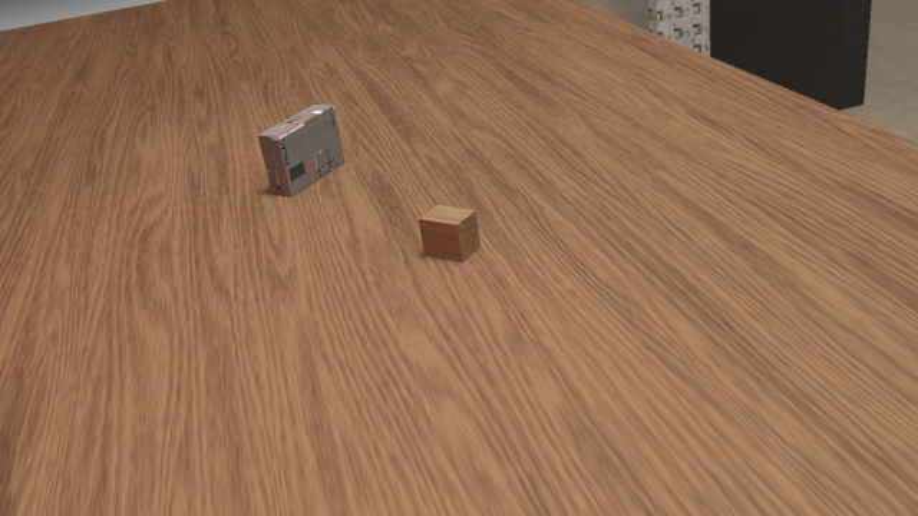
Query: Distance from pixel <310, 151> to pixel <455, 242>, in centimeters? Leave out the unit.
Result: 20.8
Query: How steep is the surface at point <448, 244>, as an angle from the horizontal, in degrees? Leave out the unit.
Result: 90
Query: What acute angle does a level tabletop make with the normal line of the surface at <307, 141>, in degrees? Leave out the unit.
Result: 0
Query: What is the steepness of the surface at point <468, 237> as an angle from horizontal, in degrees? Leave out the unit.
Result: 90
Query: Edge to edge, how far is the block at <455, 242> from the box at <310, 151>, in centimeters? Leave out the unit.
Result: 16.5
